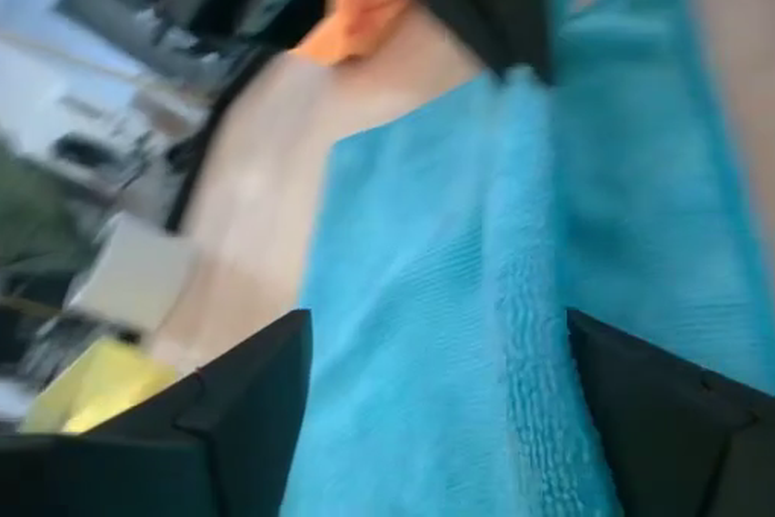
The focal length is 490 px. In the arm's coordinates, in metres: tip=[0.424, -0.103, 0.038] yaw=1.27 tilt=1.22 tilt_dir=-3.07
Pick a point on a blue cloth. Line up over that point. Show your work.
Blue cloth: at (599, 183)
Going straight down, the gripper lands at: (543, 394)
Gap right in the picture ≈ 0.035 m
Gap up in the picture ≈ 0.055 m
Picture right, in the arm's axes = (cos(yaw), sin(yaw)) = (cos(1.27), sin(1.27)) = (0.296, 0.955)
Picture up, in the arm's axes = (-sin(yaw), cos(yaw)) = (-0.955, 0.296)
Move = gap right * picture right + gap up * picture up = 0.035 * (0.296, 0.955) + 0.055 * (-0.955, 0.296) = (-0.042, 0.050) m
Goal = tip + move = (0.424, -0.103) + (-0.042, 0.050) = (0.382, -0.053) m
Distance to move = sqrt((-0.042)^2 + 0.050^2) = 0.065 m
Lined up already (within 0.02 m)? 0.065 >= 0.02, so no
